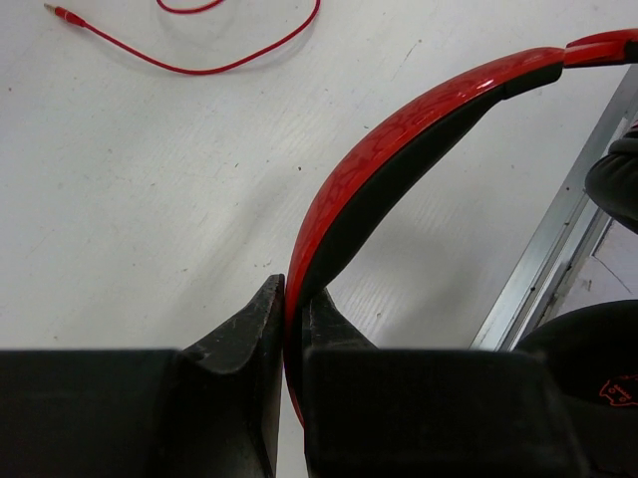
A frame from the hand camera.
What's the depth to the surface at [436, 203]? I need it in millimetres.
Roughly 290 millimetres from the viewpoint.

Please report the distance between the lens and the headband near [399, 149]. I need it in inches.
It's 3.8 inches away.

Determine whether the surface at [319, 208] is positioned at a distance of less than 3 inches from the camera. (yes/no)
no

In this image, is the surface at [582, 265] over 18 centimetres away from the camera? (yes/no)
yes

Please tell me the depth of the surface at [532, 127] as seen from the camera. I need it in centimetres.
Maybe 30.3 centimetres.

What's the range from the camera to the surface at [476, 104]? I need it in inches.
Around 3.7 inches.

